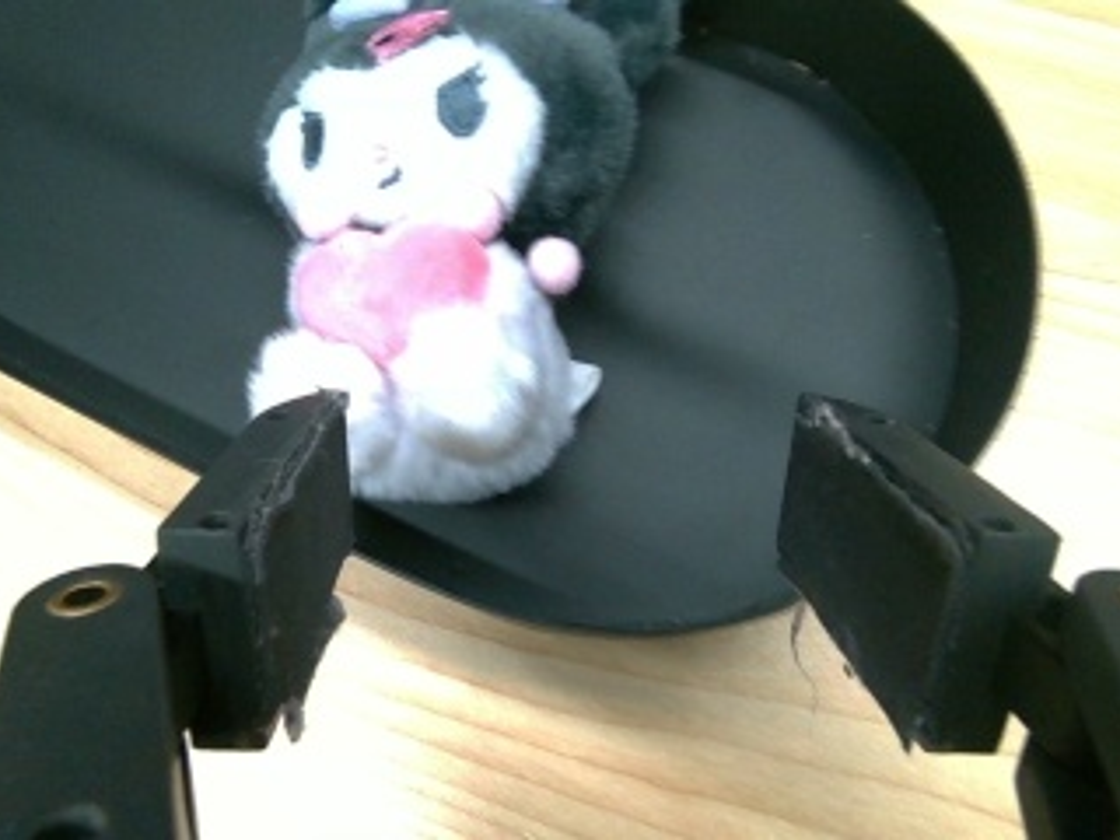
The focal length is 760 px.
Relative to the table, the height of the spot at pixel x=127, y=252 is 0 mm.
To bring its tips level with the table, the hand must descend 50 mm.
